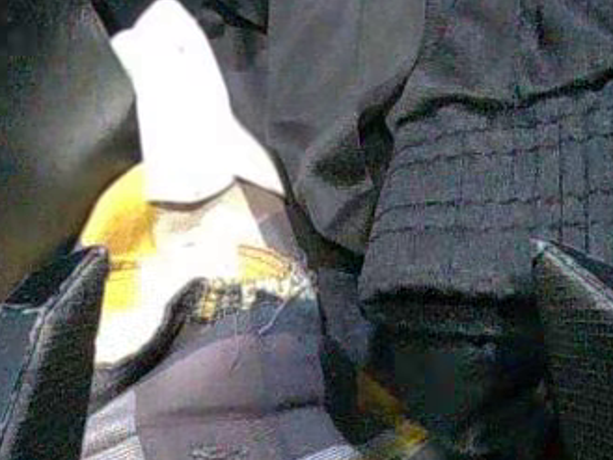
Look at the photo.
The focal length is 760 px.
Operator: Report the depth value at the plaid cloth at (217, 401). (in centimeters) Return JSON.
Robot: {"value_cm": 18.2}
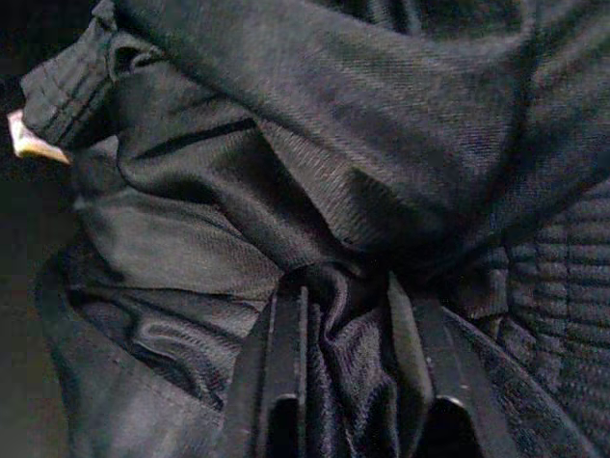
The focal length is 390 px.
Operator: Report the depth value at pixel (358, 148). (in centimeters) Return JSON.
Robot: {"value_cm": 7.2}
